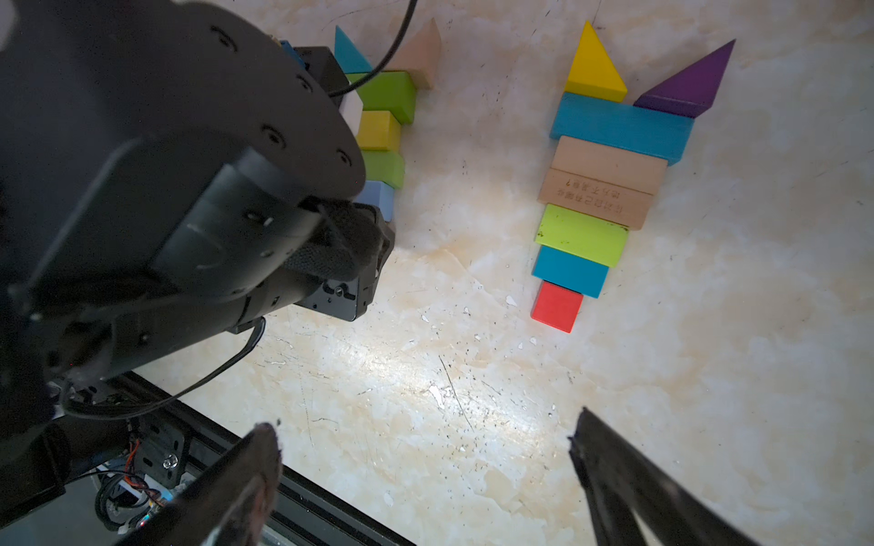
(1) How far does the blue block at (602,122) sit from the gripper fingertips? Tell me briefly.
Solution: Something like 23.9 cm.
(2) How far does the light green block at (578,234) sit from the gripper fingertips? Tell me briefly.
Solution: Something like 19.4 cm.
